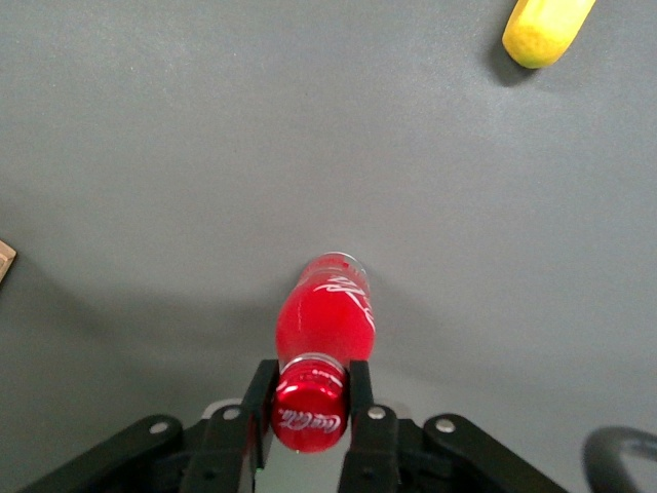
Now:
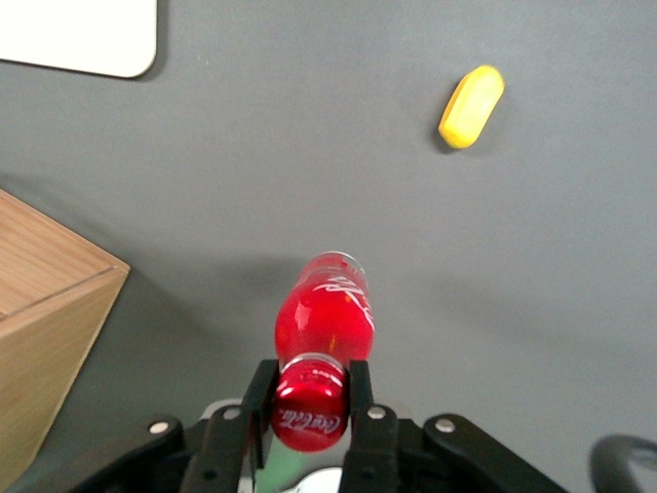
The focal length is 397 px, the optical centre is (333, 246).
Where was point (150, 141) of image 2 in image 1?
[55, 53]
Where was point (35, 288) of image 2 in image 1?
out of view
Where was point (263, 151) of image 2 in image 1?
[228, 74]
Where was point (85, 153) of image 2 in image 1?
out of view
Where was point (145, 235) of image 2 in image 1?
[40, 202]
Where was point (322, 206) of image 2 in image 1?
[316, 164]
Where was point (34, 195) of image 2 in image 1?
out of view
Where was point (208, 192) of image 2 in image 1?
[141, 137]
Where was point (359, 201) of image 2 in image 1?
[373, 157]
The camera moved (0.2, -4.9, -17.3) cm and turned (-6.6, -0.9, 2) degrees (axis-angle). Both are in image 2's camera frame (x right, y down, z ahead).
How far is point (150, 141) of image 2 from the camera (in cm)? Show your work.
Match in image 1: (55, 53)
Lens distortion: small
With the camera's turn undone = (55, 53) rotated by (6.6, 0.9, -2) degrees = (39, 6)
Disparity in y = 6 - 141 = -135 px
Pixels from centre = 6 - 246 = -240 px
Depth = (focal length * move down - pixels from centre * move ahead) / disparity = (397 * (-4.9) - (-240) * (-17.3)) / (-135) = (-1945.3 - 4152) / (-135) = -6097.3 / (-135) = 45.2 cm
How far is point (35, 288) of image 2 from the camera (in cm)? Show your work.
Match in image 1: out of view, so can't triangulate
Depth by eye ≈ 37.4 cm
